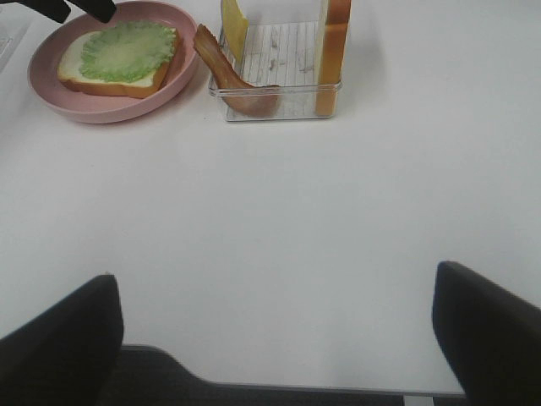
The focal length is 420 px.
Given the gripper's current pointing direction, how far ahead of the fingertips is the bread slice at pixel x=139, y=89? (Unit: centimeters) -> 38 centimeters.
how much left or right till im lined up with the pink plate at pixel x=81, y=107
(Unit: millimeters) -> Left: 208 millimeters.
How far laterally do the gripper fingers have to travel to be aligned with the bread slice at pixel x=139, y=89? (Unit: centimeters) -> Left: 14 centimeters.
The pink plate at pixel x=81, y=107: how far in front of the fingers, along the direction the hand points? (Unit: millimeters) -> 390 millimeters.
